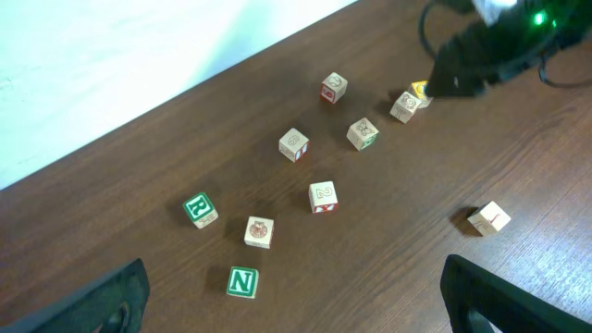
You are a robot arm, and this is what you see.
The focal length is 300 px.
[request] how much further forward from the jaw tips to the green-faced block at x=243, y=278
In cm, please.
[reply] Around 17.6 cm
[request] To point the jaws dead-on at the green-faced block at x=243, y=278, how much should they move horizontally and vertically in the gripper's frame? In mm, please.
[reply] Left: 59 mm, down: 189 mm
